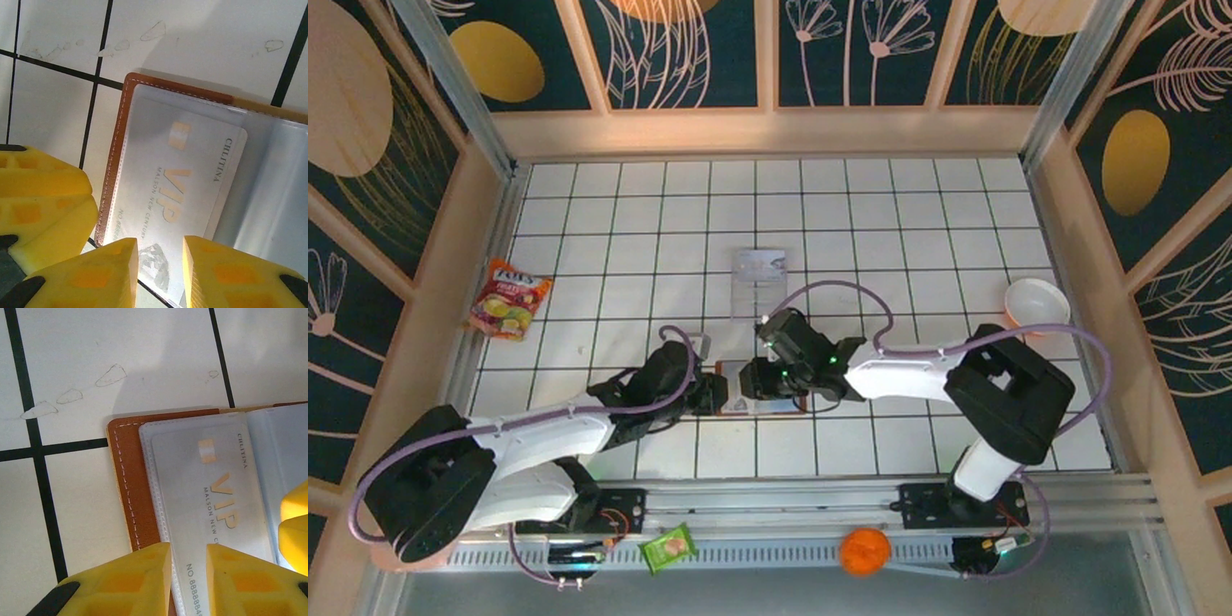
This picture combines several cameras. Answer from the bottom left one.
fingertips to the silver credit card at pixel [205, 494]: Right 1 cm, up 1 cm, forward 3 cm
